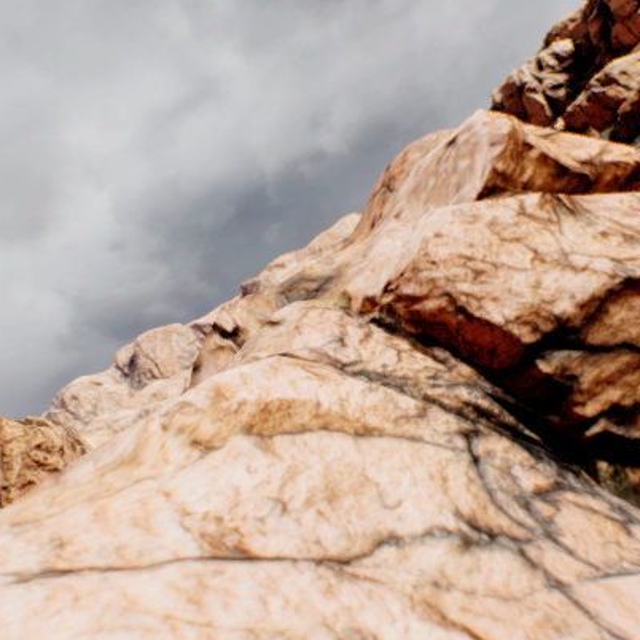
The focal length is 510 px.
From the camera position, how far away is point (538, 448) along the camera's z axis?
12.7 m

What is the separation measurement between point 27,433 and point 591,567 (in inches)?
2581

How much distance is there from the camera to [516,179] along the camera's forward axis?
665 inches

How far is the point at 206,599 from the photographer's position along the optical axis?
603 centimetres

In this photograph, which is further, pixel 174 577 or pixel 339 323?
pixel 339 323

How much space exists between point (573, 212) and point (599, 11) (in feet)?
251

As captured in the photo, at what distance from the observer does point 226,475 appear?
9.01m

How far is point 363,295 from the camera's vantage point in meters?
15.3

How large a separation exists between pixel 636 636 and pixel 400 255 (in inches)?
401

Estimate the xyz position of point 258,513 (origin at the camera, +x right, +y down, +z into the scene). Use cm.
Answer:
(-103, 319, 813)

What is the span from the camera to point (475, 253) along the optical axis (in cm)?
1362

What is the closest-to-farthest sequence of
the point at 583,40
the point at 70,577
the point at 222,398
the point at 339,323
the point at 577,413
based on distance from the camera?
the point at 70,577 < the point at 222,398 < the point at 577,413 < the point at 339,323 < the point at 583,40

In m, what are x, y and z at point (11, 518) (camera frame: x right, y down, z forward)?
(-4.80, 3.09, 7.40)

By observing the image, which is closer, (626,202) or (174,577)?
(174,577)

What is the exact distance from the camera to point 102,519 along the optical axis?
7.60 metres

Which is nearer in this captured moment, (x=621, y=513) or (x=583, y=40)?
(x=621, y=513)

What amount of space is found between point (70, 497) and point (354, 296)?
987 centimetres

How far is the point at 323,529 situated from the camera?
26.8ft

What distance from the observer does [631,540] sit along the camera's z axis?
396 inches

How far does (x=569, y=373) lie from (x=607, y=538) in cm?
391

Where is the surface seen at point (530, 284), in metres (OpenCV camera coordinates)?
(5.09, -0.82, 12.96)

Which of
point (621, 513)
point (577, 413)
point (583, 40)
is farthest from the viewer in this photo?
point (583, 40)

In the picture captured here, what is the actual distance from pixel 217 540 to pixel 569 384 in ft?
30.3
